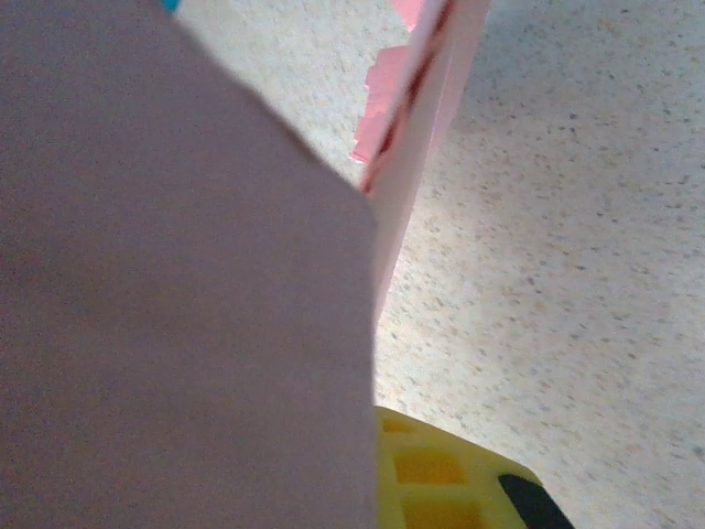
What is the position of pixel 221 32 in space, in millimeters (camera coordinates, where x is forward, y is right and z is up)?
(541, -167, 299)

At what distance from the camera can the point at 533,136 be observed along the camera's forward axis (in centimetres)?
27.7

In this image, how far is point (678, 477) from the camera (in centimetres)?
20.0

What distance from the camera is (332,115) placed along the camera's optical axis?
39.0 centimetres

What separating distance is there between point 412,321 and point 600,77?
0.19 metres

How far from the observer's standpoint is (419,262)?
30.5 cm

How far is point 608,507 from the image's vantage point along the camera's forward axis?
0.21 meters

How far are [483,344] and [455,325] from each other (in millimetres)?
22

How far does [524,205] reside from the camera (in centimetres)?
27.0

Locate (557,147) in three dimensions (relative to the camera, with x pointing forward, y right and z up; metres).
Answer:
(0.266, 0.127, 0.076)

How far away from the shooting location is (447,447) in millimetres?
71

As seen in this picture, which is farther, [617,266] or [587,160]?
[587,160]

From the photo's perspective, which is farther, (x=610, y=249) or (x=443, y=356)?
(x=443, y=356)

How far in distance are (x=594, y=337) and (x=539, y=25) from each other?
0.695 ft

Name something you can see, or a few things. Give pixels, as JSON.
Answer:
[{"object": "paper box", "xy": [165, 287]}]

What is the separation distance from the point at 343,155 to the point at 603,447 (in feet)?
0.91

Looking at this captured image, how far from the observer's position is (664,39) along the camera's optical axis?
245 millimetres

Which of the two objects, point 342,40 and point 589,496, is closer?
point 589,496
